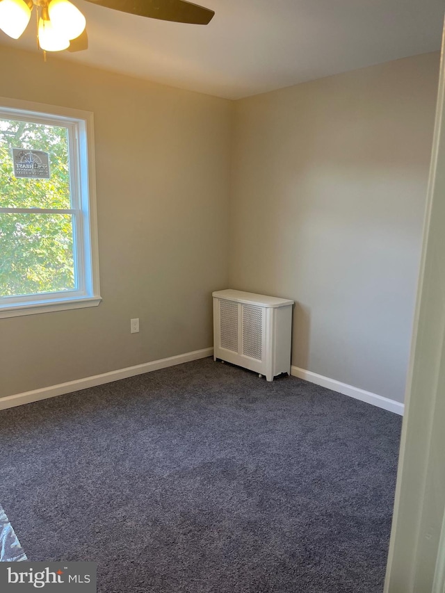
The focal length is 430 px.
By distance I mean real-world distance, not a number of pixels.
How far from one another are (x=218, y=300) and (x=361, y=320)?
1297mm

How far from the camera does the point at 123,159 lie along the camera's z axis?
340 centimetres

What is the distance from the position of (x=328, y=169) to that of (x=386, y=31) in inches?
41.5

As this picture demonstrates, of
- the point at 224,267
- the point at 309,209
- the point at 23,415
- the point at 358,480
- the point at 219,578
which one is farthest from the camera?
the point at 224,267

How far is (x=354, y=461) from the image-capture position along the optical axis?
247 centimetres

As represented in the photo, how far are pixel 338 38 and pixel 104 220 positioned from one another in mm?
2018

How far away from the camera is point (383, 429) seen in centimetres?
284

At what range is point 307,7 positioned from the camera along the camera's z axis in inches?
84.3

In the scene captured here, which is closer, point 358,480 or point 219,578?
point 219,578

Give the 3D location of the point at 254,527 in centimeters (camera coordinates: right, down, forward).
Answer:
(14, 103, 193)

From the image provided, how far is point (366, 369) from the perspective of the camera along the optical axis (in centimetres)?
327

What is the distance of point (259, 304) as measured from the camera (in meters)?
3.57

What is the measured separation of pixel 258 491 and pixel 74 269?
2147 mm

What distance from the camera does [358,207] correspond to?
3176 mm

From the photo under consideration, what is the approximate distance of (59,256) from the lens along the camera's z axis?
129 inches

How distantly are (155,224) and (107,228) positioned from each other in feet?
1.43

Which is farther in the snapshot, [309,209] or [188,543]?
[309,209]

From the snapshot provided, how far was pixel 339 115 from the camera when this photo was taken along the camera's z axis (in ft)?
10.5

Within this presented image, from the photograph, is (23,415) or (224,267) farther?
(224,267)

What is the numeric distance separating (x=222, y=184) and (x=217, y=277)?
2.89ft

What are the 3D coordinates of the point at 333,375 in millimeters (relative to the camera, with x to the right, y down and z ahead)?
(897, 635, 3500)

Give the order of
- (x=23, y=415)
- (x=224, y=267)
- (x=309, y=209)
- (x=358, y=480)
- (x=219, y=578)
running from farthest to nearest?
(x=224, y=267), (x=309, y=209), (x=23, y=415), (x=358, y=480), (x=219, y=578)

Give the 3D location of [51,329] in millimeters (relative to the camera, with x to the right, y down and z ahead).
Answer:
(-1269, 243, 3217)
